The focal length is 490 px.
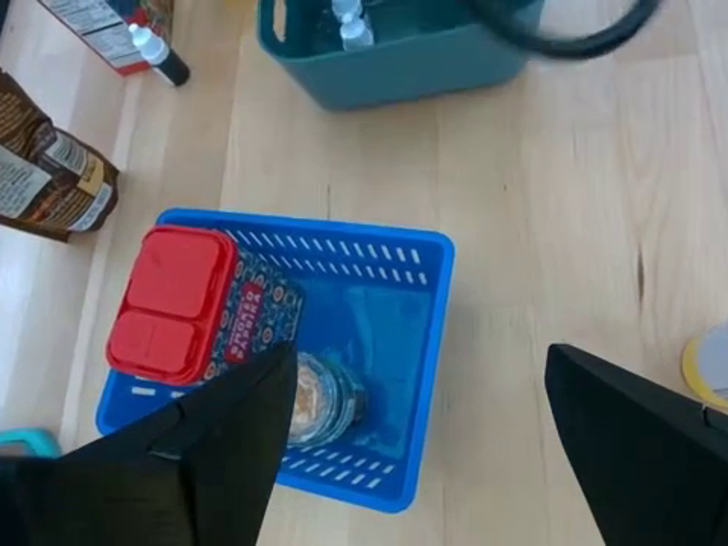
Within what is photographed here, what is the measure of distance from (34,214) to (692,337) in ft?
1.219

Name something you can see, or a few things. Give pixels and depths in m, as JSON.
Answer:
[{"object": "blue basket", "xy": [401, 305], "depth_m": 0.263}, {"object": "red-lidded box", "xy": [181, 301], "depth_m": 0.203}]

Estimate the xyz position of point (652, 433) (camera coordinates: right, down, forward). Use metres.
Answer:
(0.042, 0.023, 0.069)

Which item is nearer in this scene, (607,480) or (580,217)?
(607,480)

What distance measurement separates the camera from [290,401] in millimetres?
100

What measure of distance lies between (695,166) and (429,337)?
0.168 metres

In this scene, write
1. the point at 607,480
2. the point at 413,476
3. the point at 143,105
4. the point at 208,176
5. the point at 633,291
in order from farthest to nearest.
the point at 143,105, the point at 208,176, the point at 633,291, the point at 413,476, the point at 607,480

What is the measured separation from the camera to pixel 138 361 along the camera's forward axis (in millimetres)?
201

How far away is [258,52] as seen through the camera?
1.135 feet

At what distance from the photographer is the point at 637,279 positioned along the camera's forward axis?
23.5 cm

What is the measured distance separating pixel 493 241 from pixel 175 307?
16.0cm

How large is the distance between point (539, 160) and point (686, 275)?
0.306 ft

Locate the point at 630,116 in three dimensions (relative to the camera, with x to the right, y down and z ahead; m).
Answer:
(0.143, -0.084, 0.259)

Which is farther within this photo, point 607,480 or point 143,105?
point 143,105

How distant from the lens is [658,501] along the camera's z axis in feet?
0.224

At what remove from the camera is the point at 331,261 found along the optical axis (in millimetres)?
253

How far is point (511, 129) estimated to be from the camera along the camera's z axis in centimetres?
27.6

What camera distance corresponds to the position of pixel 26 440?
0.293 metres
